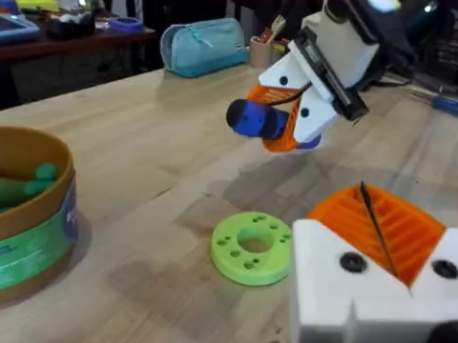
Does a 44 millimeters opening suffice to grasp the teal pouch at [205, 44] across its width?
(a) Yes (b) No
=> (b)
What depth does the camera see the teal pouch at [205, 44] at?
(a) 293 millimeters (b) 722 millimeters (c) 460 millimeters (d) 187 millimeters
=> (b)
